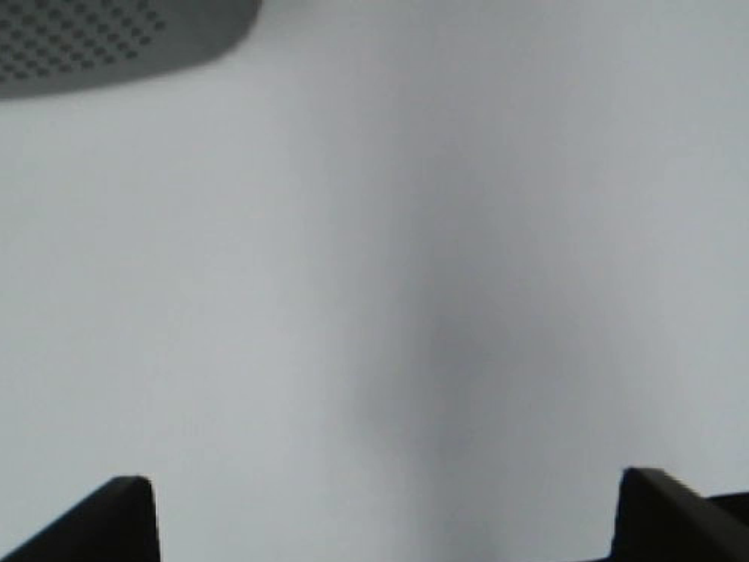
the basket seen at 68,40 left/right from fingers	Left 12.6 centimetres
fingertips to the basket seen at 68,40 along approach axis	23.3 centimetres
